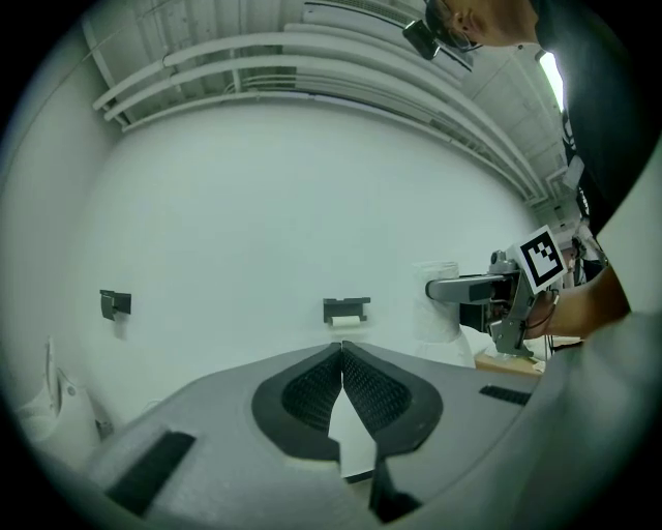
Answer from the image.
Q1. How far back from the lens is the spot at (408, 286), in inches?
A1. The spot at (408, 286) sits about 29.1 in away.

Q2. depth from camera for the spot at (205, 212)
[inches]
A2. Close to 23.7 in.

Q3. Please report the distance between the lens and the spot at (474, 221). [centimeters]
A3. About 103.5 cm from the camera.

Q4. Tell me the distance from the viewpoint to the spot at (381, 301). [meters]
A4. It's 0.692 m away.

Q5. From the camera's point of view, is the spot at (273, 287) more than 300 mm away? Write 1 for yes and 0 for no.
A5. 1

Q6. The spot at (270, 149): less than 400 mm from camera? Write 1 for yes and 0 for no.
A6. 0

